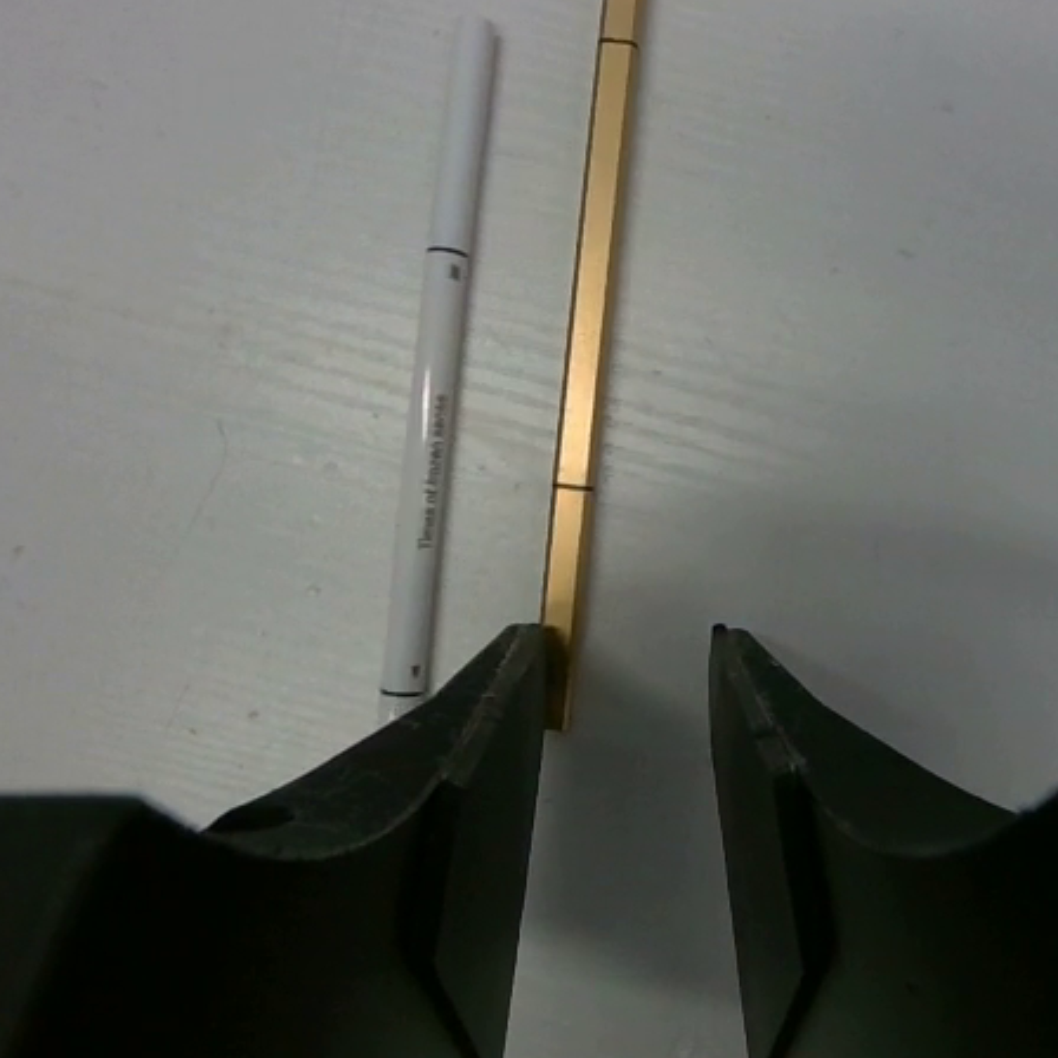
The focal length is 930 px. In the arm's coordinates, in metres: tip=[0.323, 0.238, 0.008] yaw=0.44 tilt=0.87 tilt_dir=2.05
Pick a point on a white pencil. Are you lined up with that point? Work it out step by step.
White pencil: pixel (447, 263)
Spot straight below the gripper: (626, 644)
Offset right in the picture ≈ -0.029 m
Offset up in the picture ≈ 0.065 m
Picture right, in the arm's axes = (cos(yaw), sin(yaw)) = (cos(0.44), sin(0.44)) = (0.905, 0.426)
Picture up, in the arm's axes = (-sin(yaw), cos(yaw)) = (-0.426, 0.905)
Move = offset right * picture right + offset up * picture up = -0.029 * (0.905, 0.426) + 0.065 * (-0.426, 0.905) = (-0.054, 0.046) m
Target = tip + move = (0.323, 0.238) + (-0.054, 0.046) = (0.269, 0.284) m
Length of the move = sqrt((-0.054)^2 + 0.046^2) = 0.071 m
Lined up (within 0.02 m)? 0.071 >= 0.02, so no
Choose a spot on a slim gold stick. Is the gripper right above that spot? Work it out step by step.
Slim gold stick: pixel (567, 563)
Spot straight below the gripper: (626, 644)
Offset right in the picture ≈ -0.009 m
Offset up in the picture ≈ 0.014 m
Picture right, in the arm's axes = (cos(yaw), sin(yaw)) = (cos(0.44), sin(0.44)) = (0.905, 0.426)
Picture up, in the arm's axes = (-sin(yaw), cos(yaw)) = (-0.426, 0.905)
Move = offset right * picture right + offset up * picture up = -0.009 * (0.905, 0.426) + 0.014 * (-0.426, 0.905) = (-0.014, 0.009) m
Target = tip + move = (0.323, 0.238) + (-0.014, 0.009) = (0.309, 0.247) m
Length of the move = sqrt((-0.014)^2 + 0.009^2) = 0.017 m
Lined up (within 0.02 m)? 0.017 < 0.02, so yes
